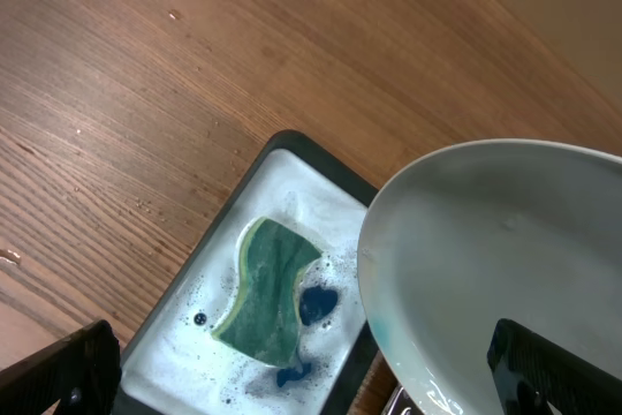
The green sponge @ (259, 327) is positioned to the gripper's left.
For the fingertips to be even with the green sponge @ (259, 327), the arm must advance 18 centimetres.
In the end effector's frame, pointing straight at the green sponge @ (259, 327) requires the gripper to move down.
